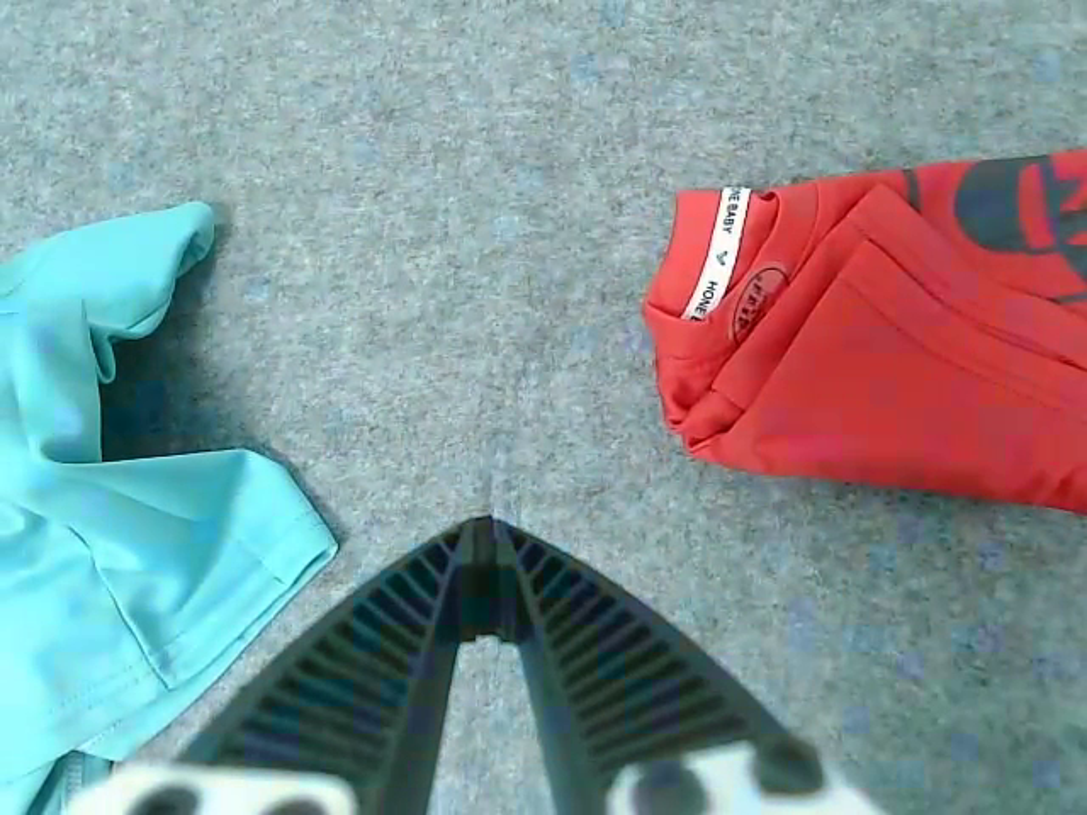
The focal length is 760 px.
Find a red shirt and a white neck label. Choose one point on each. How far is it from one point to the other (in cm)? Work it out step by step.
Red shirt: at (884, 382), depth ≈ 26.7 cm
White neck label: at (715, 253), depth ≈ 27.7 cm
Offset in the image plane ≈ 7.3 cm
Depth offset = 27.7 - 26.7 = 1.0 cm
Distance = sqrt(offset in the image plane^2 + depth offset^2) = sqrt(7.3^2 + 1.0^2) = 7.4 cm
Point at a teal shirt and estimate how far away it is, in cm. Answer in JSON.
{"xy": [118, 510], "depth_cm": 27.5}
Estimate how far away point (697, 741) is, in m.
0.083
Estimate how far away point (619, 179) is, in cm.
31.9
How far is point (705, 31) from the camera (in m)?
0.322
